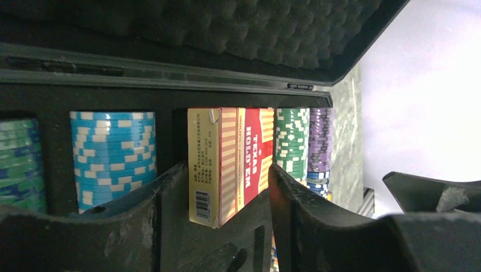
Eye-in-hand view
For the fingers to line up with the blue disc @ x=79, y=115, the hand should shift seven centimetres left.
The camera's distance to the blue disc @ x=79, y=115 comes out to eleven centimetres.
